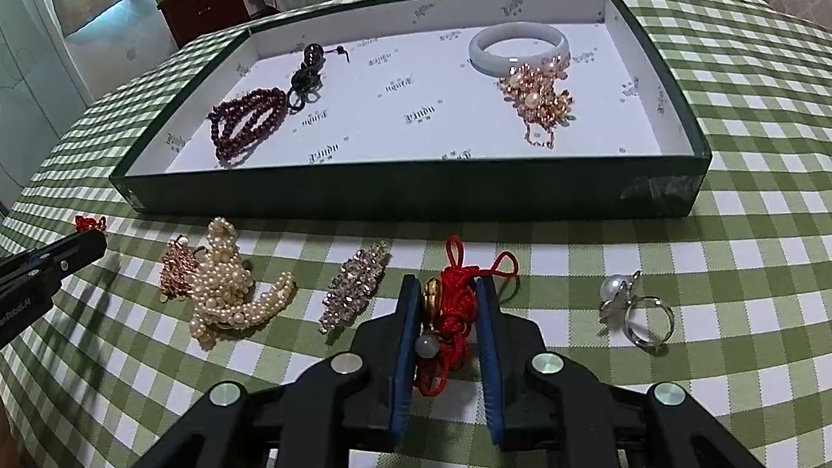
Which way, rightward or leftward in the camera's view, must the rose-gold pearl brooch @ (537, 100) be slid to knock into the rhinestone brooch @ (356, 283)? leftward
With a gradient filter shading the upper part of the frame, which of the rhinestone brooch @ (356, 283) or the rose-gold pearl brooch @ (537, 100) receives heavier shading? the rose-gold pearl brooch
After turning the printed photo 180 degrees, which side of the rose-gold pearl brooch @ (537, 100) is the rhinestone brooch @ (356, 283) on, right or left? right
